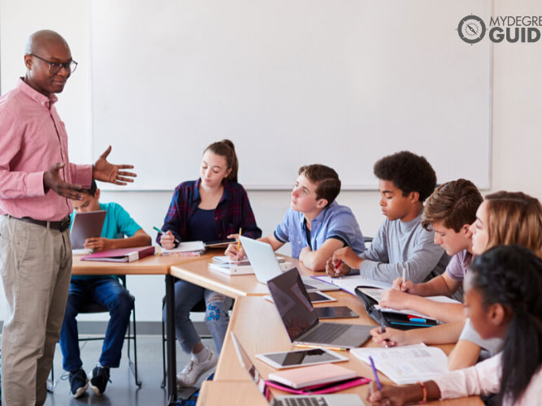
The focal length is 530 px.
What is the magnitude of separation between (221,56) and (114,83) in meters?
0.76

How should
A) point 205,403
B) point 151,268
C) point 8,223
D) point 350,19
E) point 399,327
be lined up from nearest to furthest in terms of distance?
1. point 205,403
2. point 399,327
3. point 8,223
4. point 151,268
5. point 350,19

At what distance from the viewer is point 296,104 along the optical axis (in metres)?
3.65

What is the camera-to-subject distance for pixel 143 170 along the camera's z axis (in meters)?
3.71

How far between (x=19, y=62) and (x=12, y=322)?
2382mm

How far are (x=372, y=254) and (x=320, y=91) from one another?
4.85ft

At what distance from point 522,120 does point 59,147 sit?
9.87ft

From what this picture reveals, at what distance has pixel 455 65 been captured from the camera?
11.9ft

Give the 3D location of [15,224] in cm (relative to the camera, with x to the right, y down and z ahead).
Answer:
(-97, 8, 199)

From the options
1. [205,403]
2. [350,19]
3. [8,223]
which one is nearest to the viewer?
[205,403]

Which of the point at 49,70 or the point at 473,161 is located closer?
the point at 49,70

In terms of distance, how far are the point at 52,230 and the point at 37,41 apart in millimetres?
735

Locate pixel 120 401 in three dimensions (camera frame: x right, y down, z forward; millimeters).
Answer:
(-778, 1028, 2738)

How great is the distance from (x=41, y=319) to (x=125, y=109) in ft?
6.52

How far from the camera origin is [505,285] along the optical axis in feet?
3.16

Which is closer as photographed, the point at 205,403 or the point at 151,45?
the point at 205,403

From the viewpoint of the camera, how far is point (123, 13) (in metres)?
3.65

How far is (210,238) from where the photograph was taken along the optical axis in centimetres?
316

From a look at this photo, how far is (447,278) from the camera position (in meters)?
2.00

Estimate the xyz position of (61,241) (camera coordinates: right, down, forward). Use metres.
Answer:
(-0.84, 0.16, 2.12)

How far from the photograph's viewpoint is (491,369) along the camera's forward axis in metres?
1.16

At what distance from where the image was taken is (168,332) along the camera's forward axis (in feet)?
8.80

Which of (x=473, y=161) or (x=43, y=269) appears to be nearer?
(x=43, y=269)
